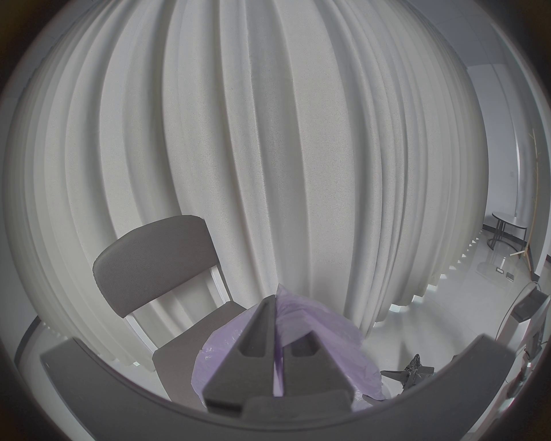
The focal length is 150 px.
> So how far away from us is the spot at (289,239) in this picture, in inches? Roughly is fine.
16 in.
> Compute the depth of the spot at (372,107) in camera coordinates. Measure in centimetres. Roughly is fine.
30 cm.
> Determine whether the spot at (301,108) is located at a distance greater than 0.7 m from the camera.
Nope.
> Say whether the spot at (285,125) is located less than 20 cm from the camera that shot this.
Nope.
